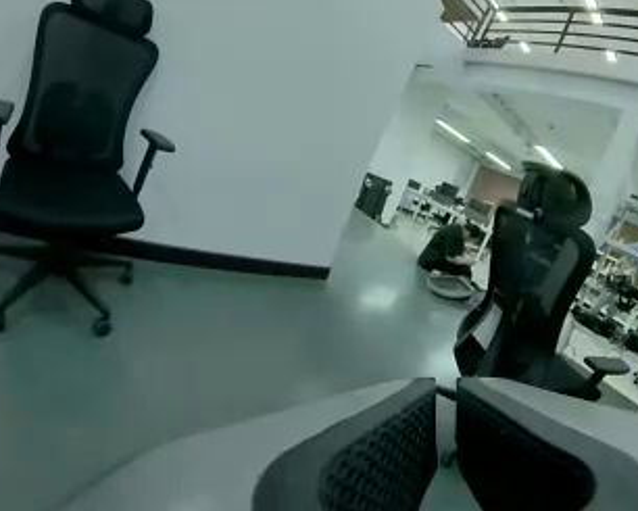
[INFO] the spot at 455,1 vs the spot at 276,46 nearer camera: The spot at 276,46.
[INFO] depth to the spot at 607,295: 1.97m.
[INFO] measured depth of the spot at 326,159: 1.89m.
